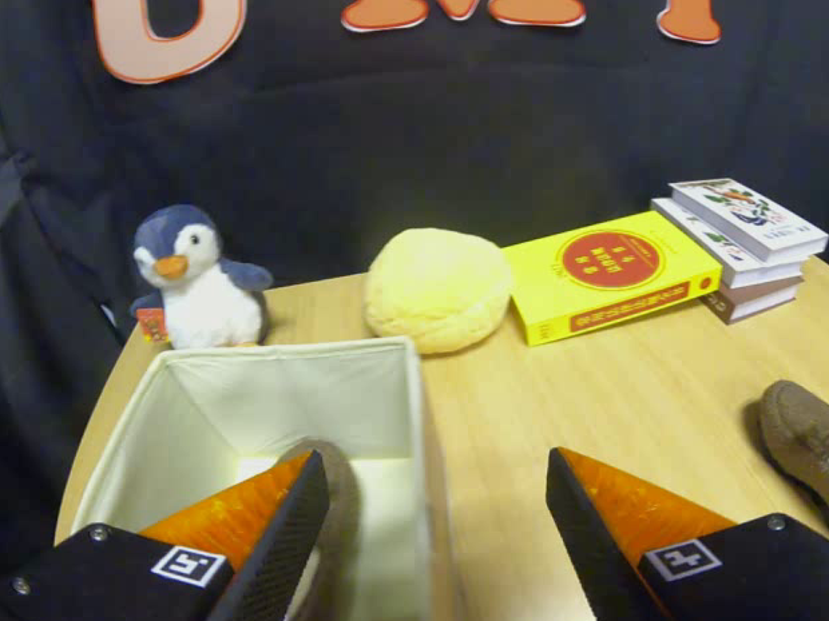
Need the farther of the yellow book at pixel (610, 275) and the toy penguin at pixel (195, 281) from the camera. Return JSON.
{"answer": "yellow book"}
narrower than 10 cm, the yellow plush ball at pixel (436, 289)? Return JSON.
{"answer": false}
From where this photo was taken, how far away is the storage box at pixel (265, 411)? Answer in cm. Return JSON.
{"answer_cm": 30.9}
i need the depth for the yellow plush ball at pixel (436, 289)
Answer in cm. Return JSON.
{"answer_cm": 42.3}
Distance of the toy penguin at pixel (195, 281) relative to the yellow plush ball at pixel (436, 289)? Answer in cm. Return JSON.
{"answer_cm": 25.7}
